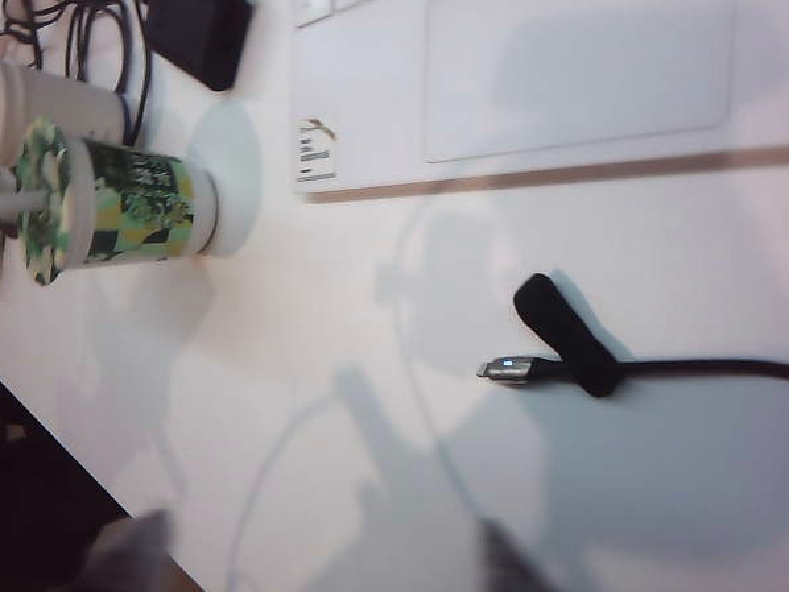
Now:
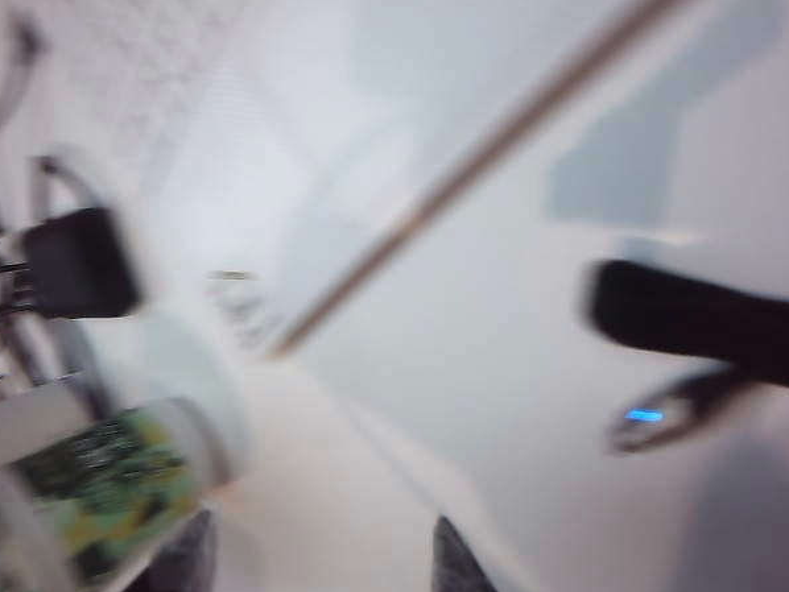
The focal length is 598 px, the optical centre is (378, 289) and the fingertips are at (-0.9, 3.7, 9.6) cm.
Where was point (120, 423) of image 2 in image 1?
[169, 165]
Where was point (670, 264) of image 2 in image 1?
[569, 294]
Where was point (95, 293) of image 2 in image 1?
[208, 62]
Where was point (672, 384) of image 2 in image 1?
[531, 357]
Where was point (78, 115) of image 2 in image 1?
out of view
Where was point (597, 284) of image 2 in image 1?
[530, 282]
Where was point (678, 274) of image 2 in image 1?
[568, 302]
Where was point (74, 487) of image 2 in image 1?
[123, 187]
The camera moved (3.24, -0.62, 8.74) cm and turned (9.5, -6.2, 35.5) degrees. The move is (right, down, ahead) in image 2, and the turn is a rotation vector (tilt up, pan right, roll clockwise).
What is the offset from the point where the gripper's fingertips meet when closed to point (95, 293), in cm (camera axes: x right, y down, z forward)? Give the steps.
In image 1: (208, 62)
Lens distortion: small
Without the rotation = (208, 62) rotated by (-9.5, 6.2, -35.5) degrees = (212, 280)
Parallax in x = 212 - 95 = 117 px
Pixels from centre = 212 - 378 = -166 px
Depth = (focal length * move right - pixels from centre * move ahead) / parallax = (598 * 3.24 - (-166) * 8.74) / 117 = (1937.52 - (-1450.84)) / 117 = 3388.36 / 117 = 29.0 cm
Right of the camera = (x - centre x) * depth / focal length = (95 - 378) * 29.0 / 598 = -13.7 cm
Down from the camera = (y - centre y) * depth / focal length = (293 - 289) * 29.0 / 598 = 0.2 cm
From the fingertips = (right, down, depth) - fingertips = (-13.7, 0.2, 29.0) - (-0.9, 3.7, 9.6) = (-12.8, -3.5, 19.4) cm
Is that point where the fingertips would close? no
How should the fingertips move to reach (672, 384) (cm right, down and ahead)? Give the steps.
In image 1: (531, 357)
Lens distortion: small
Without the rotation = (531, 357) rotated by (-9.5, 6.2, -35.5) degrees = (645, 329)
Parallax in y = 329 - 384 = -55 px
Pixels from centre = 329 - 289 = 40 px
Depth = (focal length * move down - pixels from centre * move ahead) / parallax = (598 * (-0.62) - 40 * 8.74) / (-55) = (-370.76 - 349.6) / (-55) = -720.36 / (-55) = 13.1 cm
Right of the camera = (x - centre x) * depth / focal length = (672 - 378) * 13.1 / 598 = 6.4 cm
Down from the camera = (y - centre y) * depth / focal length = (384 - 289) * 13.1 / 598 = 2.1 cm
From the fingertips = (right, down, depth) - fingertips = (6.4, 2.1, 13.1) - (-0.9, 3.7, 9.6) = (7.3, -1.6, 3.5) cm
Is that point where the fingertips would close? no
